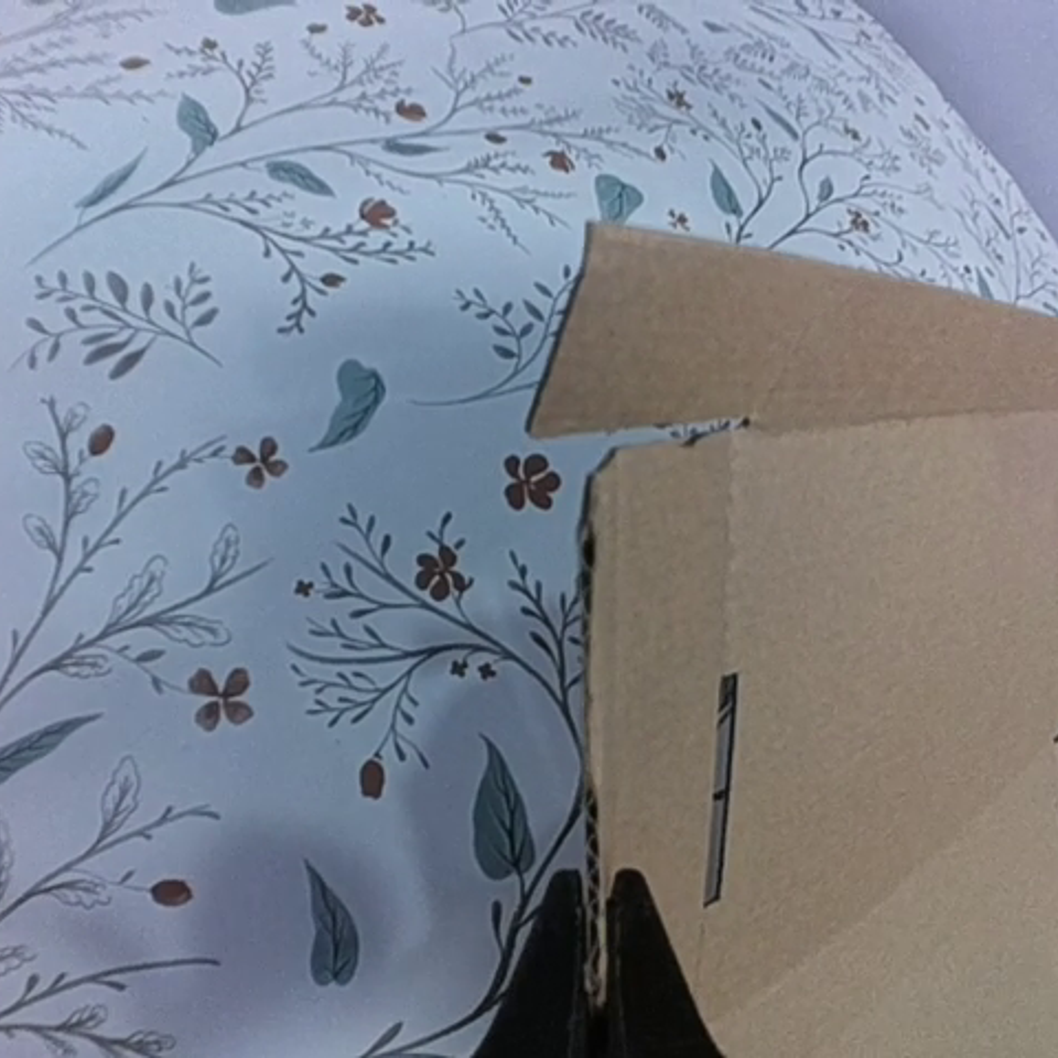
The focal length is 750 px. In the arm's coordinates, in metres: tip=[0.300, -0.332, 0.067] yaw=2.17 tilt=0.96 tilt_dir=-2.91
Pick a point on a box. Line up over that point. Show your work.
Box: pixel (862, 596)
Going straight down, the gripper lands at: (453, 879)
Error right in the picture ≈ 0.065 m
Error up in the picture ≈ 0.056 m
Picture right, in the arm's axes = (cos(yaw), sin(yaw)) = (cos(2.17), sin(2.17)) = (-0.564, 0.826)
Picture up, in the arm's axes = (-sin(yaw), cos(yaw)) = (-0.826, -0.564)
Move = error right * picture right + error up * picture up = 0.065 * (-0.564, 0.826) + 0.056 * (-0.826, -0.564) = (-0.083, 0.022) m
New position = tip + move = (0.300, -0.332) + (-0.083, 0.022) = (0.217, -0.310) m
Distance to move = sqrt((-0.083)^2 + 0.022^2) = 0.086 m
Lined up before the move (within 0.02 m)? 0.086 >= 0.02, so no
